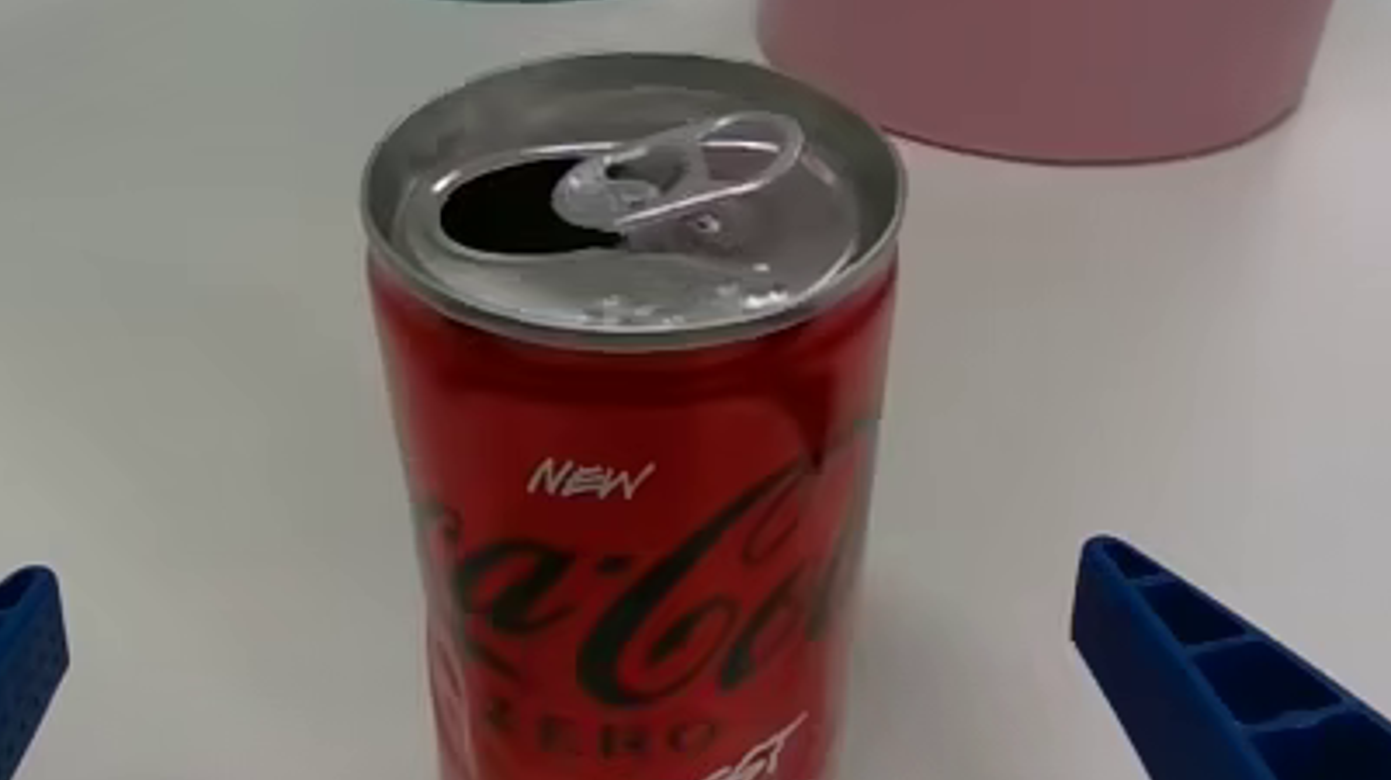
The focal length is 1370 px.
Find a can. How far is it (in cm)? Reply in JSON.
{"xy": [636, 379], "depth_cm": 11.4}
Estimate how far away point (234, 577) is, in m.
0.226
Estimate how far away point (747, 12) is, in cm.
40.5
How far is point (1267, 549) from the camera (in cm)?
22.5
